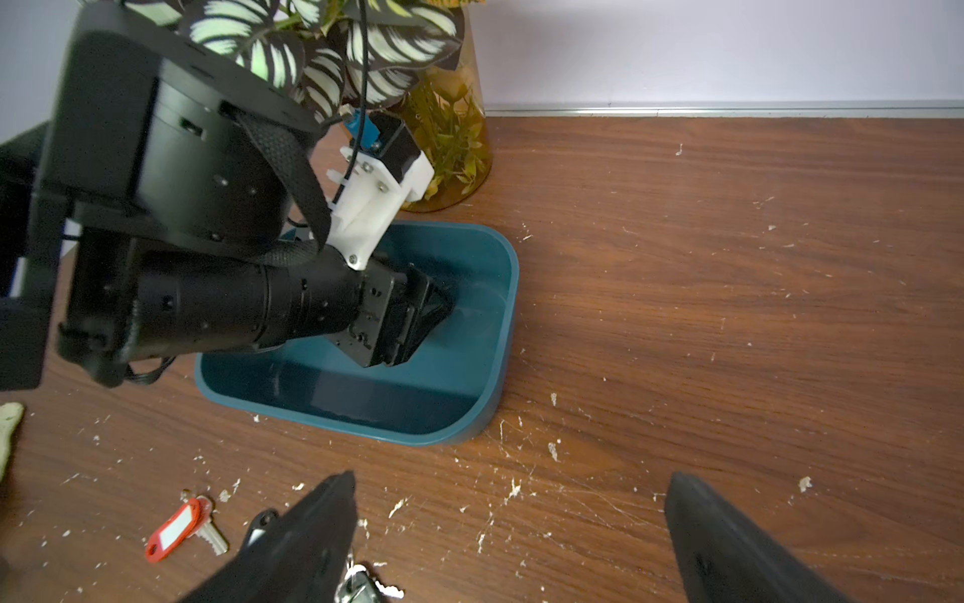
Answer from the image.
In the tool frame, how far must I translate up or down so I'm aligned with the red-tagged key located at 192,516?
It's 17.5 centimetres down.
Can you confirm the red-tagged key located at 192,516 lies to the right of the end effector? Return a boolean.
false
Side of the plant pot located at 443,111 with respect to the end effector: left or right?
That's left.
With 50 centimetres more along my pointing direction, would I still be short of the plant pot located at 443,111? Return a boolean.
false
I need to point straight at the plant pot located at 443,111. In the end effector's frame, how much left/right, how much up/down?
The gripper should go 5.3 centimetres left and 9.5 centimetres up.
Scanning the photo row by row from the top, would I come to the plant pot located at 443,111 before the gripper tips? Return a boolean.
True.
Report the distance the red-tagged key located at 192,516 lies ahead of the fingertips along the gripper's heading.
Around 10.5 centimetres forward.
